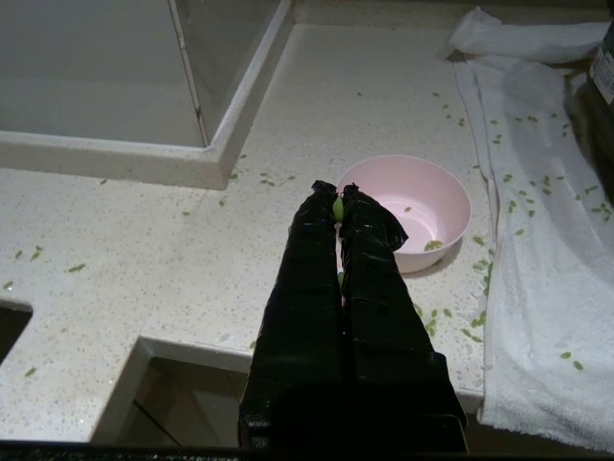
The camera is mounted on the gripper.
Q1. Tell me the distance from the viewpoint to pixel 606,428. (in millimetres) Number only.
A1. 282

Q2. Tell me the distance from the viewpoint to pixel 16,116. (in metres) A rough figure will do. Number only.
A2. 0.44

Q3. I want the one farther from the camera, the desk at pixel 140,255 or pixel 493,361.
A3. desk at pixel 140,255

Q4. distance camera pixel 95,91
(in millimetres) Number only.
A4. 395

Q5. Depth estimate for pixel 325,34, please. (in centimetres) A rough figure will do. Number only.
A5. 70

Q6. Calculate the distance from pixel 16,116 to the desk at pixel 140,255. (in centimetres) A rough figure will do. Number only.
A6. 22

